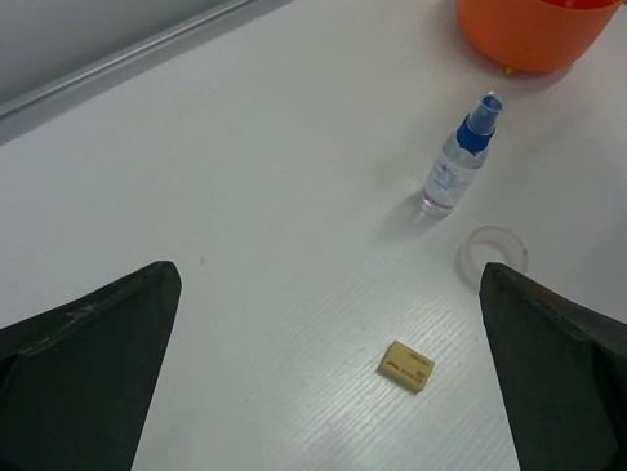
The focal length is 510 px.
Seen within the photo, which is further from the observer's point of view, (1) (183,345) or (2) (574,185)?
(2) (574,185)

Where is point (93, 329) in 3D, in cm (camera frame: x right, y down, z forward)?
(-4.4, 1.9, 10.5)

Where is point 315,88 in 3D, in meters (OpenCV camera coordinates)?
(0.002, -0.136, 0.464)

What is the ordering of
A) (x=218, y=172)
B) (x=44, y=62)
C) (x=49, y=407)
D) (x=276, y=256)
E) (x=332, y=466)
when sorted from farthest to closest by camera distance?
(x=44, y=62) > (x=218, y=172) > (x=276, y=256) > (x=332, y=466) > (x=49, y=407)

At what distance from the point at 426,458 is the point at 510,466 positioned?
57mm

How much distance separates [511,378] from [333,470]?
0.235 metres

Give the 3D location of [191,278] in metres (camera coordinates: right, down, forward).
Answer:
(-0.088, 0.031, 0.375)

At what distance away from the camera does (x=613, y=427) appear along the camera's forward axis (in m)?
0.075

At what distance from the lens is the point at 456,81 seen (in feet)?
1.575

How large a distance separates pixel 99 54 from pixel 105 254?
0.228 meters

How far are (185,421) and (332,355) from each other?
4.11 inches

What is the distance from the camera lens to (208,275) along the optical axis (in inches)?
14.83

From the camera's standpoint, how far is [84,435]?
0.102 m

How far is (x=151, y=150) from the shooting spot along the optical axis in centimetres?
42.1

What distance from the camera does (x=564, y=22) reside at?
1.362 ft

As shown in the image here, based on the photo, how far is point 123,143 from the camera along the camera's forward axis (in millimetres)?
421

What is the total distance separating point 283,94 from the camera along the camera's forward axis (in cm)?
45.8

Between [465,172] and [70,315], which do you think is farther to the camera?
[465,172]

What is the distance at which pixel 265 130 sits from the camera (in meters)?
0.438

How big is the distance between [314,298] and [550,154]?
260 millimetres

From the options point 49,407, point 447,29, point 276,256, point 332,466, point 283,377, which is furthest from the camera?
point 447,29

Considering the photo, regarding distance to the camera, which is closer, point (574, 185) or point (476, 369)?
point (476, 369)

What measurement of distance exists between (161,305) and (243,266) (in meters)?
0.240
